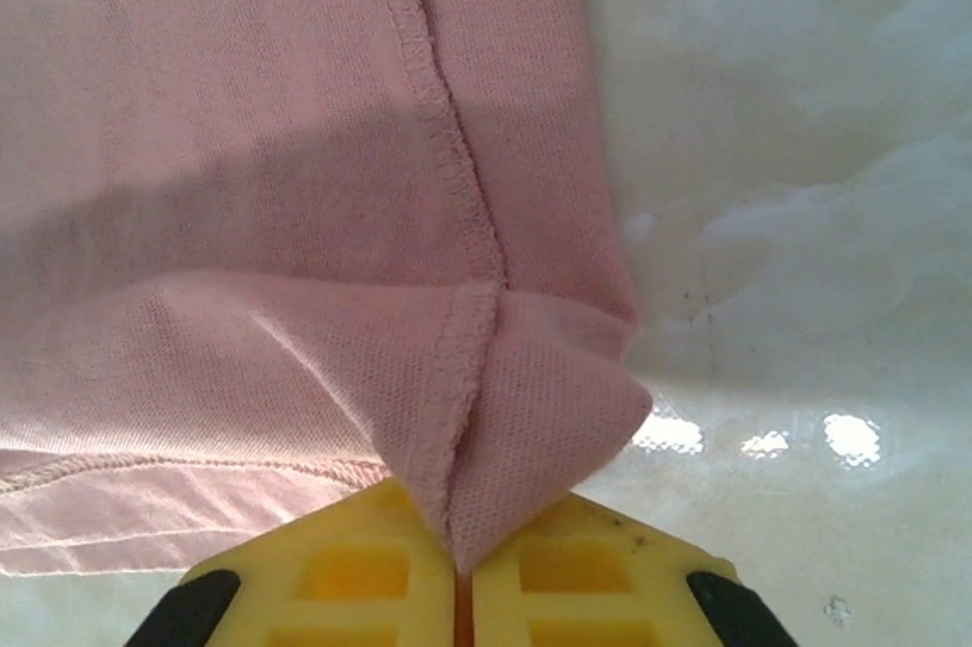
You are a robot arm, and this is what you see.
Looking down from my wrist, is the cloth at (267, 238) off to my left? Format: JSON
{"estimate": true}
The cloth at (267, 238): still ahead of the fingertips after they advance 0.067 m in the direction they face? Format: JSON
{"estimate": false}
